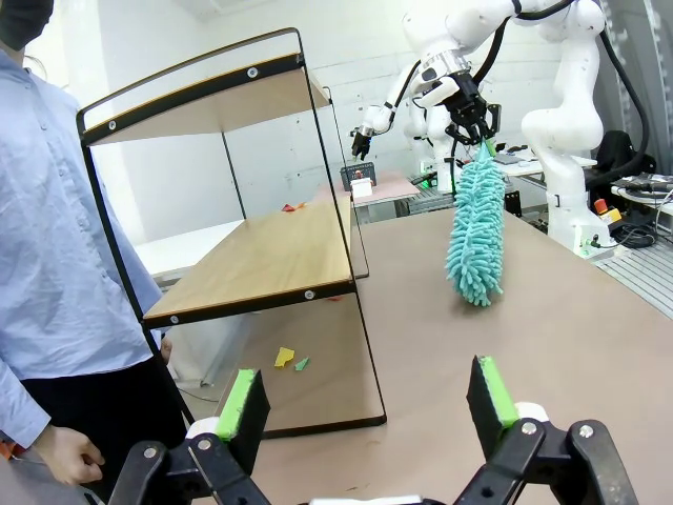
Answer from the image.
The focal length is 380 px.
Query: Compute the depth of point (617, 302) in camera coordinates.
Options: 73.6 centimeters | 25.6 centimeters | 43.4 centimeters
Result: 43.4 centimeters
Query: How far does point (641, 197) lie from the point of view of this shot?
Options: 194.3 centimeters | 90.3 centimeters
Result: 90.3 centimeters
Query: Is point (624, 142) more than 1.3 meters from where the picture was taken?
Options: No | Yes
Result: Yes
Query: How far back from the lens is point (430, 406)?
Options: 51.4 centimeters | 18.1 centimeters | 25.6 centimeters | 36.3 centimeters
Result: 36.3 centimeters
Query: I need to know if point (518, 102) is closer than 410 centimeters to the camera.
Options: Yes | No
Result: Yes
